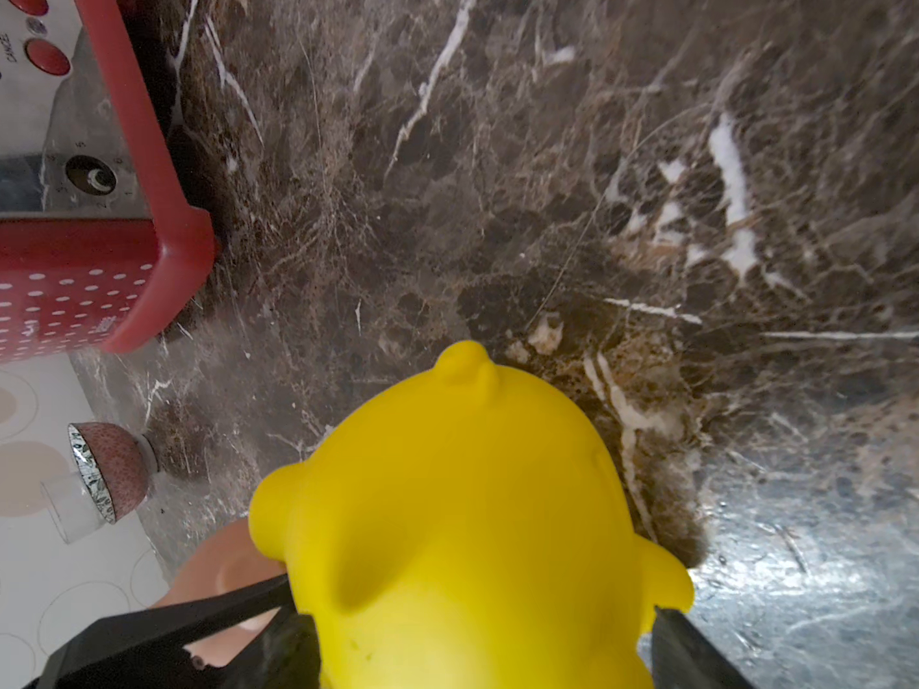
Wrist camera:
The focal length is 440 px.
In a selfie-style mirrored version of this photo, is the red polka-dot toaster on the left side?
no
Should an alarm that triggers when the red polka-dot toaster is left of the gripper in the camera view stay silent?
no
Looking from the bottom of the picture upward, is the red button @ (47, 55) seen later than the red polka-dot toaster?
yes
